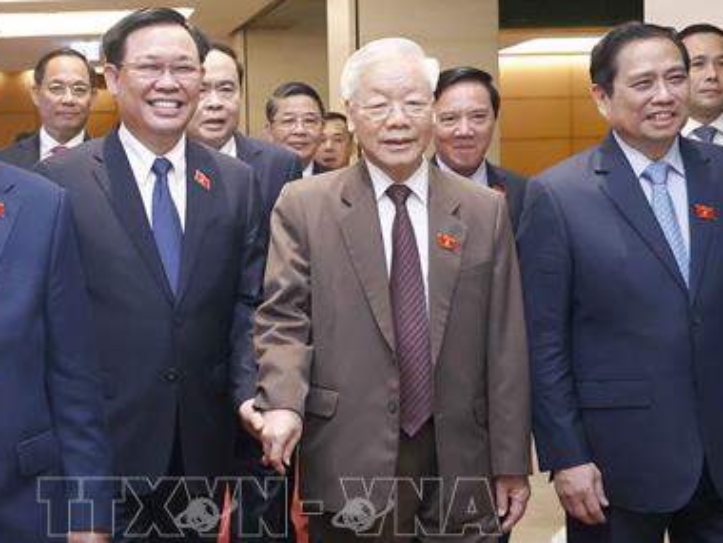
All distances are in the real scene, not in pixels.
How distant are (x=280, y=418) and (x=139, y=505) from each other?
2.03ft

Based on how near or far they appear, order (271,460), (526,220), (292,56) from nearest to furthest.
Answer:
1. (271,460)
2. (526,220)
3. (292,56)

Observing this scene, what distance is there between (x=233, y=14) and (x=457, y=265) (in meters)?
16.0

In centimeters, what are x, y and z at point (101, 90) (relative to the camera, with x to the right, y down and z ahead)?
(-551, -384, 2705)

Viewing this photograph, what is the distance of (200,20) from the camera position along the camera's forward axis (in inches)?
748

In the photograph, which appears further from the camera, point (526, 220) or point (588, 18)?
point (588, 18)

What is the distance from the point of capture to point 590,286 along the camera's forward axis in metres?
3.27

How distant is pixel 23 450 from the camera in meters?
2.51

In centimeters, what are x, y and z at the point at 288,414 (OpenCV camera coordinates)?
(-16, 32, 288)

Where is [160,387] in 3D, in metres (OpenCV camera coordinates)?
(-0.51, 0.29, 3.24)

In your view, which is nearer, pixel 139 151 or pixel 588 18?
pixel 139 151

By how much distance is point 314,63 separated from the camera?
2058cm

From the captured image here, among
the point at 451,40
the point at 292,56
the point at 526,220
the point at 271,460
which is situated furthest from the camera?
the point at 292,56

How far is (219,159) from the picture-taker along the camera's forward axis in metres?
3.51

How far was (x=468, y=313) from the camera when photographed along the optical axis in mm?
3076

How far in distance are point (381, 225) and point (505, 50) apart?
56.6ft

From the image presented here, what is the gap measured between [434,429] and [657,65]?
107cm

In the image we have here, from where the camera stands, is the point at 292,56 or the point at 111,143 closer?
the point at 111,143

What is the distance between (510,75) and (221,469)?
17662 millimetres

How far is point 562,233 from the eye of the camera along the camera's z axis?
327cm

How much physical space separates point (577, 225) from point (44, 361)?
1397 millimetres

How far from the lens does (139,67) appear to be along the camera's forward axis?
10.8 ft

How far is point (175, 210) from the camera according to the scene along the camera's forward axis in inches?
132
